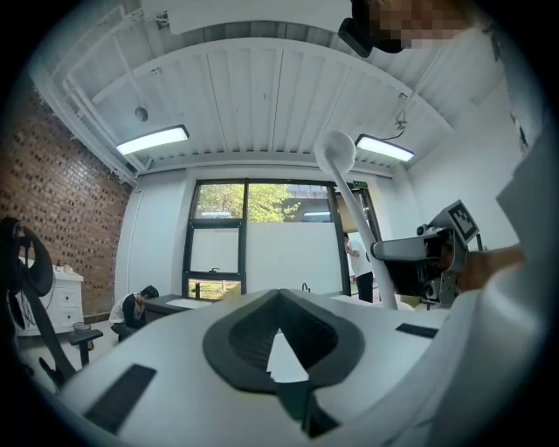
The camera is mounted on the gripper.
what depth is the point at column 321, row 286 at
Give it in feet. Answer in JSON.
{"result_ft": 8.7}

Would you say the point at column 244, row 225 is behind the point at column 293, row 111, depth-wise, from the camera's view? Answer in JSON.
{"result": true}

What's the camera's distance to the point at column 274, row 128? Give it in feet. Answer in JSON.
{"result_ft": 7.7}

